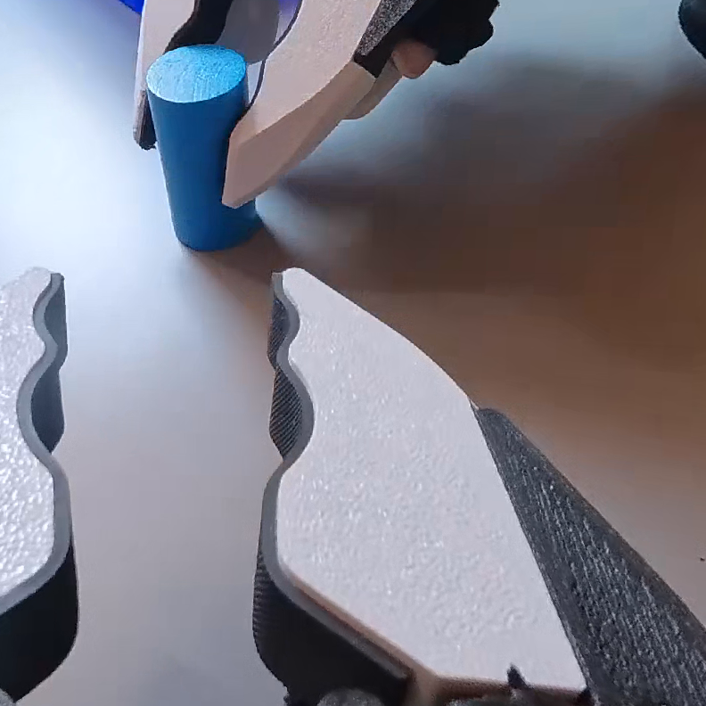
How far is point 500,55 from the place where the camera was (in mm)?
310

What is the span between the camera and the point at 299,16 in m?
0.193

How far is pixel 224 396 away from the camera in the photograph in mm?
208

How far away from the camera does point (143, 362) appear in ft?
0.697

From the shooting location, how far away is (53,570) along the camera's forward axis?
0.220 ft

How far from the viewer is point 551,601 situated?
77mm

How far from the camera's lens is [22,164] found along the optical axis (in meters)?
0.263

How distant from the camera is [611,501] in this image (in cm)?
19.9
